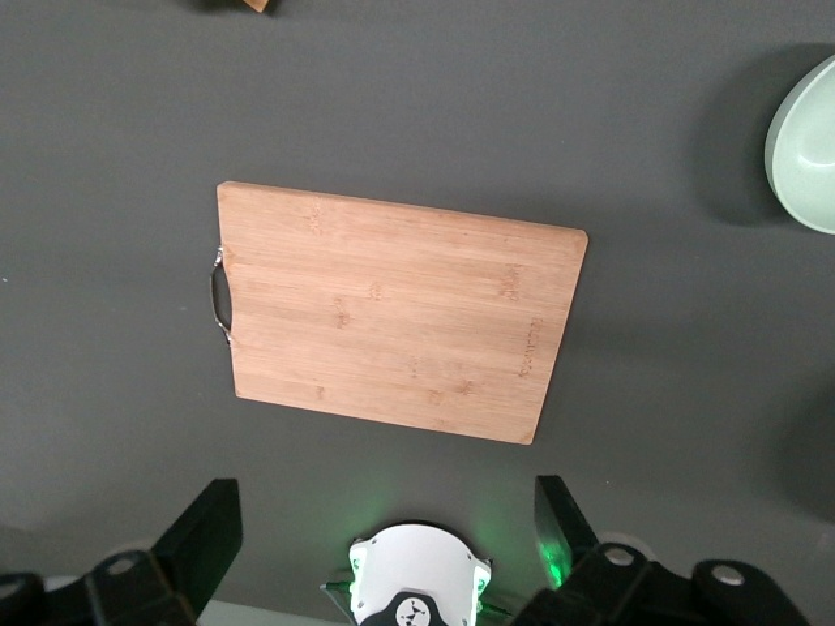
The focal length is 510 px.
How far do the fingertips need to slide left or right to match up with the wooden cutting board at (381, 312), in centimetres?
2.9 cm to the left

The wooden cutting board at (381, 312): how far in front of the fingers, along the direction the hand points, in centimetres?
33.0 cm

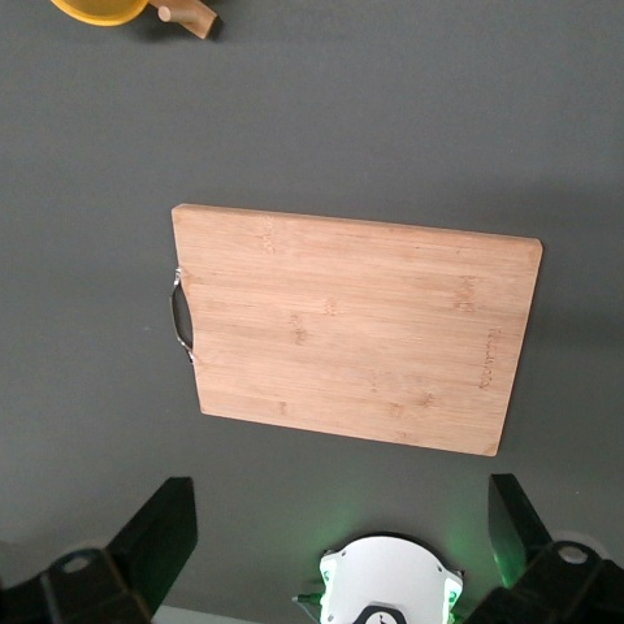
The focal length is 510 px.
The wooden cutting board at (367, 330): how far in front of the fingers, along the direction the hand points, in centimetres?
32.3 cm

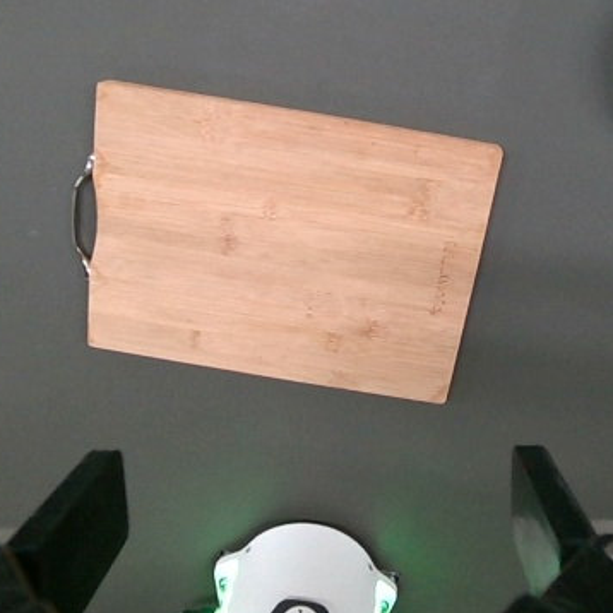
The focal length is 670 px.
The wooden cutting board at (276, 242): how far in front of the fingers, along the direction the hand points, in centimetres?
40.4 cm

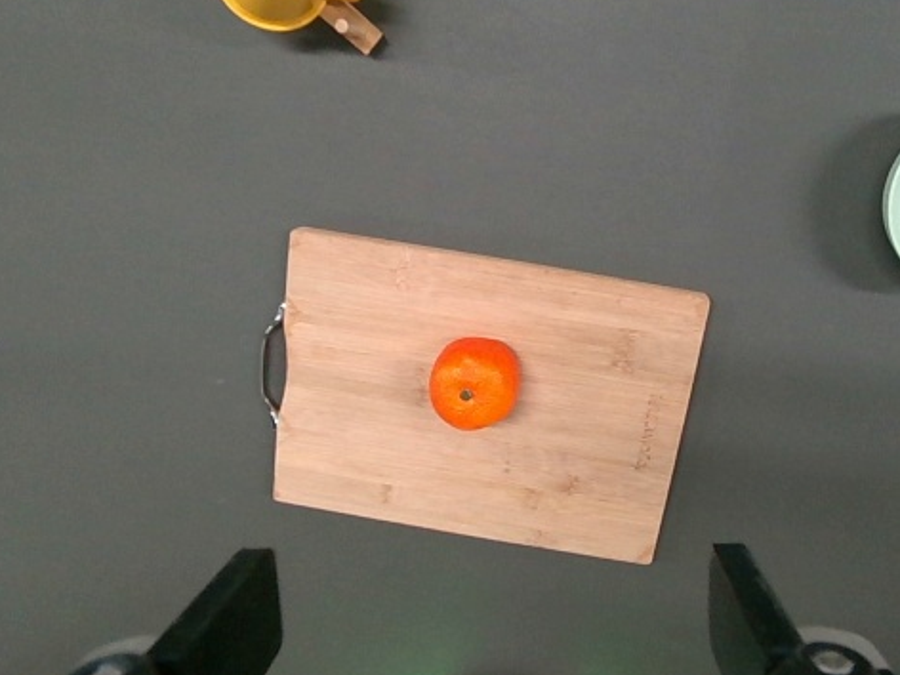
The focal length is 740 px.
The orange: how far in front of the fingers, along the direction the hand points, in centimetres?
37.5 cm

